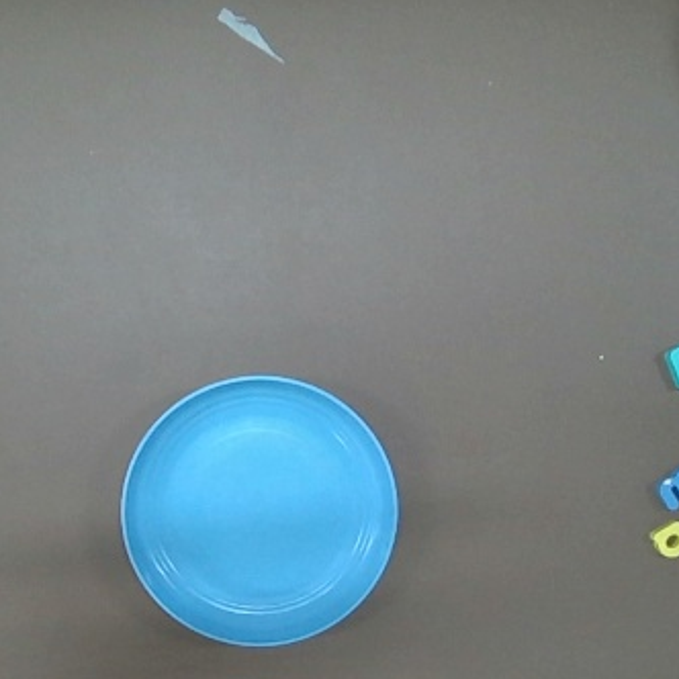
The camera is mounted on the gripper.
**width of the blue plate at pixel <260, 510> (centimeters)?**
19.6 centimeters

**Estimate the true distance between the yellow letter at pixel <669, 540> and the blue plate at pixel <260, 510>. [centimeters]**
31.3 centimeters

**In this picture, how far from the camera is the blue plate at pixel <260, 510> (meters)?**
0.583 meters

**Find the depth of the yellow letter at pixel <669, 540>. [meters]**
0.598 meters

